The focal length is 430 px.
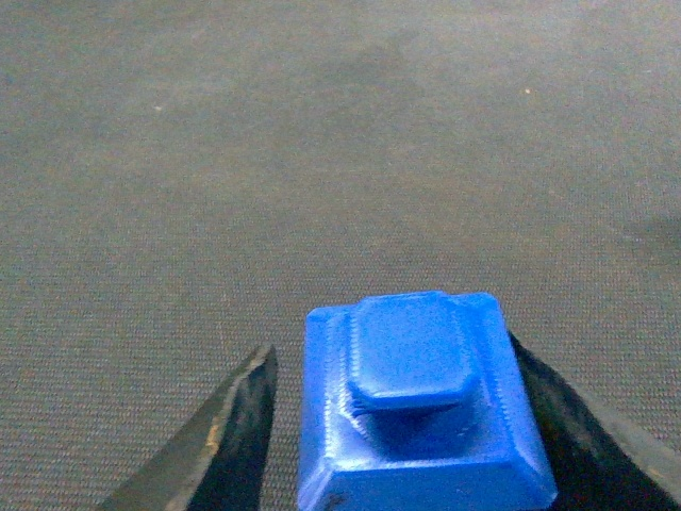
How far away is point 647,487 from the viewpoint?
62 mm

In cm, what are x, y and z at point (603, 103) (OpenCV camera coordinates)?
(18.2, -11.6, 30.8)

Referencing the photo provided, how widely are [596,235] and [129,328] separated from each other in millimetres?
224

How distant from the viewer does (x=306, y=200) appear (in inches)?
9.61

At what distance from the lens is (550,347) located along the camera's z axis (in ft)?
0.56

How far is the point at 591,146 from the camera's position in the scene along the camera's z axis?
10.60 inches

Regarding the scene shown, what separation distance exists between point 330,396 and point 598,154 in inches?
10.03

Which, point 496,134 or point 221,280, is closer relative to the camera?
point 221,280

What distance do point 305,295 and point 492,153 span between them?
155 mm

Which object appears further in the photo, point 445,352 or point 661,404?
point 661,404

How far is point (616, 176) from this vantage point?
0.806 ft

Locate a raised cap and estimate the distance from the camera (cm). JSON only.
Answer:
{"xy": [409, 350], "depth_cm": 7.2}

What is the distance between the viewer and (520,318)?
7.11 inches

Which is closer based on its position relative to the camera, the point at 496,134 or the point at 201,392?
the point at 201,392

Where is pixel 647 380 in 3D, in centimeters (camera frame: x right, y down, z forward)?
(11.0, 4.3, 15.9)

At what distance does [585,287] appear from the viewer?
190mm

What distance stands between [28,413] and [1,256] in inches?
4.21

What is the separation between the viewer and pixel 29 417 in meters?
0.16
